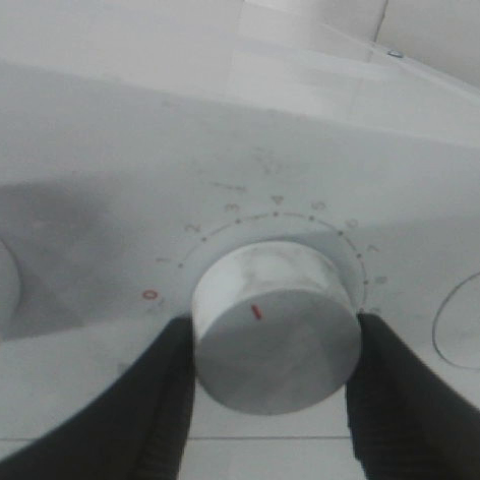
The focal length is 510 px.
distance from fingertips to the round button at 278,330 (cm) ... 2
